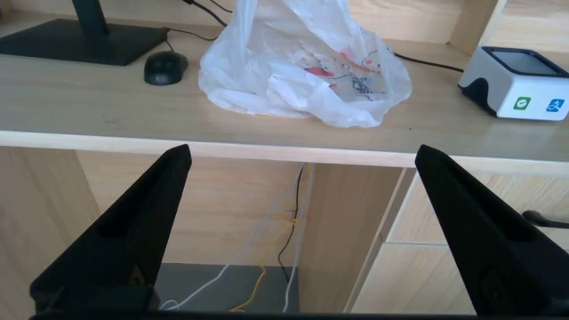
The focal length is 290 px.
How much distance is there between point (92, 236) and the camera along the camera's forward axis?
78 mm

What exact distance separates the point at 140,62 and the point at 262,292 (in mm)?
962

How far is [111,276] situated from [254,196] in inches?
37.87

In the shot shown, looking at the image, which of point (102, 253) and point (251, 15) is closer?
point (102, 253)

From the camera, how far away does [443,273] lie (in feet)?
1.52

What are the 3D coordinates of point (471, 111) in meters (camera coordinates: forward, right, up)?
(0.421, 0.271, 0.078)

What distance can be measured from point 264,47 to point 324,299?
1.955 ft

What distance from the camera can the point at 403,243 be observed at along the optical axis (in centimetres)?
41.6

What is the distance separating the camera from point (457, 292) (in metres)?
0.50

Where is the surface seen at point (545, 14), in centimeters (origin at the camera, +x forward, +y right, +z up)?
(71.0, 63.2, 36.6)

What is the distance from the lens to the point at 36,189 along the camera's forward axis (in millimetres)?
773

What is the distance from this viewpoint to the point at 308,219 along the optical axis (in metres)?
0.99

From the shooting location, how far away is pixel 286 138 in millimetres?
324

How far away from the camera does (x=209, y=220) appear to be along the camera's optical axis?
109.8 centimetres

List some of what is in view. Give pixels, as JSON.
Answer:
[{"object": "bag", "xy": [302, 62]}]

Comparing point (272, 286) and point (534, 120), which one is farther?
point (272, 286)

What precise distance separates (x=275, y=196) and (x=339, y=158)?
718mm

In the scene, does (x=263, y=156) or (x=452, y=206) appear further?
(x=263, y=156)
